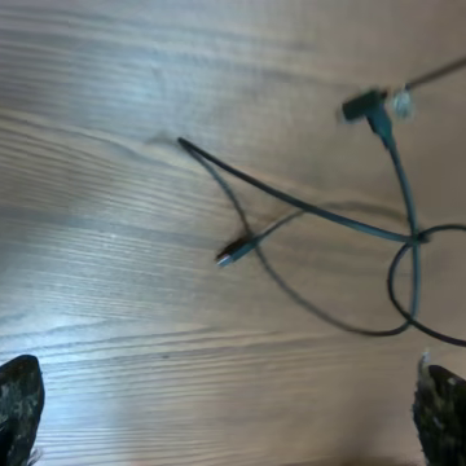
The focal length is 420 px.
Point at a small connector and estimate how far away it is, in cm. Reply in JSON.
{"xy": [241, 246], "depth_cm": 41.3}
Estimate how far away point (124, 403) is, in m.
0.420
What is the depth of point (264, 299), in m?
0.442
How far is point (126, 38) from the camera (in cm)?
32.5
